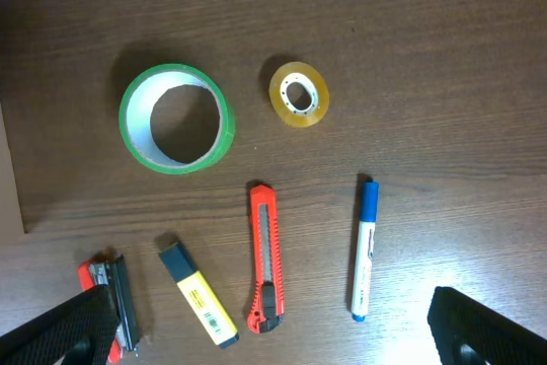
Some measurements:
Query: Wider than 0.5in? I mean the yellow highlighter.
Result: Yes
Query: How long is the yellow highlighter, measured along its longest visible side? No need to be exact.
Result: The actual length of the yellow highlighter is close to 5in.
